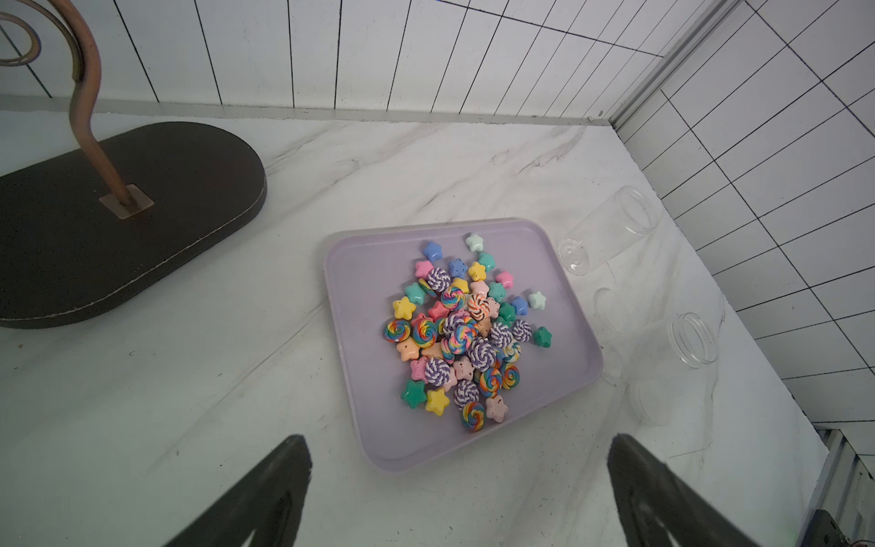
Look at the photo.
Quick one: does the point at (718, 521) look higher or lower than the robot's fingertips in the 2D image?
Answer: Lower.
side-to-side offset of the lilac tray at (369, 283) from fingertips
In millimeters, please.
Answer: 85 millimeters to the left.
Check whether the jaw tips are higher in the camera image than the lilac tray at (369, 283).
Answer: No.
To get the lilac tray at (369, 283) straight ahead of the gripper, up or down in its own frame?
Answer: Down.
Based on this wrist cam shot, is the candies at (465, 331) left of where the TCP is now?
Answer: No.
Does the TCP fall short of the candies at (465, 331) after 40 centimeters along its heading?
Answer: No.
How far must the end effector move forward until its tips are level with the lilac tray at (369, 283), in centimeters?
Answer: 21.5 centimeters.
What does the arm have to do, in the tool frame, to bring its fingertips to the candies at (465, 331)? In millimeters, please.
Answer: 12 millimeters to the right, 97 millimeters down and 187 millimeters forward.
